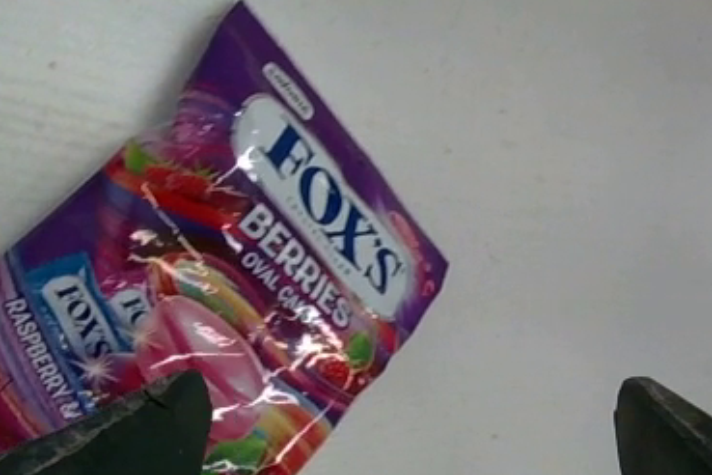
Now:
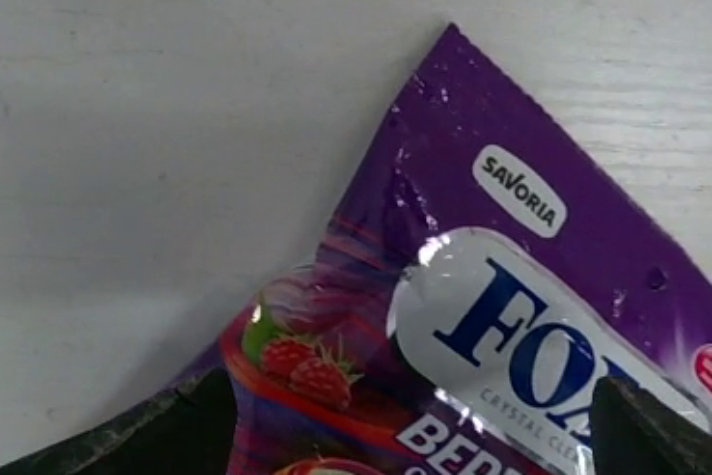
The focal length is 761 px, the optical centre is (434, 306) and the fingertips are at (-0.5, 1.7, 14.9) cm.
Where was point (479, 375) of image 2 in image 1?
[284, 186]
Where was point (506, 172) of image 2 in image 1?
[280, 78]
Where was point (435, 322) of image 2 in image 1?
[258, 143]
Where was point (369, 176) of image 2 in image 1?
[209, 61]
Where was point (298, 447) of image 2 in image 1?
[167, 239]
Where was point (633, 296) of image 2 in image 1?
[353, 169]
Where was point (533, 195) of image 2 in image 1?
[295, 95]
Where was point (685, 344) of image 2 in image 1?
[383, 206]
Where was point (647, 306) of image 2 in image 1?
[361, 177]
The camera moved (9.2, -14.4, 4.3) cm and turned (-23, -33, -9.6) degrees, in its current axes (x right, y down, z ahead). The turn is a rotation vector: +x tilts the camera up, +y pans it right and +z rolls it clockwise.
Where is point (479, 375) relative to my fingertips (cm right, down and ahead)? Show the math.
Match in image 1: (284, 186)
Lens distortion: small
Without the rotation = (284, 186) rotated by (23, 33, 9.6) degrees = (819, -188)
Shift in y = -188 - 375 = -563 px
Pixels from centre = -188 - 306 = -494 px
Depth = (focal length * move down - pixels from centre * move ahead) / shift = (761 * (-14.4) - (-494) * 4.3) / (-563) = (-10958.4 - (-2124.2)) / (-563) = -8834.2 / (-563) = 15.7 cm
Right of the camera = (x - centre x) * depth / focal length = (479 - 434) * 15.7 / 761 = 0.9 cm
Down from the camera = (y - centre y) * depth / focal length = (375 - 306) * 15.7 / 761 = 1.4 cm
From the fingertips = (right, down, depth) - fingertips = (0.9, 1.4, 15.7) - (-0.5, 1.7, 14.9) = (1.4, -0.3, 0.8) cm
If I closed now, would that point be between the fingertips? maybe
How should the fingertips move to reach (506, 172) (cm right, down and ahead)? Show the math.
Match in image 1: (280, 78)
Lens distortion: small
Without the rotation = (280, 78) rotated by (23, 33, 9.6) degrees = (850, -359)
Shift in y = -359 - 172 = -531 px
Pixels from centre = -359 - 306 = -665 px
Depth = (focal length * move down - pixels from centre * move ahead) / shift = (761 * (-14.4) - (-665) * 4.3) / (-531) = (-10958.4 - (-2859.5)) / (-531) = -8098.9 / (-531) = 15.3 cm
Right of the camera = (x - centre x) * depth / focal length = (506 - 434) * 15.3 / 761 = 1.4 cm
Down from the camera = (y - centre y) * depth / focal length = (172 - 306) * 15.3 / 761 = -2.7 cm
From the fingertips = (right, down, depth) - fingertips = (1.4, -2.7, 15.3) - (-0.5, 1.7, 14.9) = (1.9, -4.4, 0.4) cm
If I closed now, would that point be between the fingertips? no
